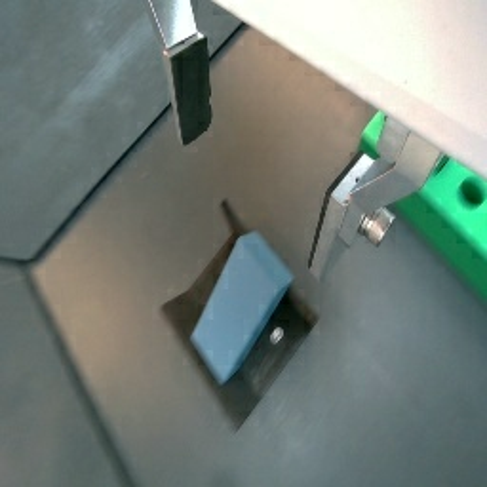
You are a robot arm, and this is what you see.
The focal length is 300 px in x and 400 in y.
Quick one: is the block @ column 252, row 282 under 10 centimetres wide?
a) No
b) Yes
b) Yes
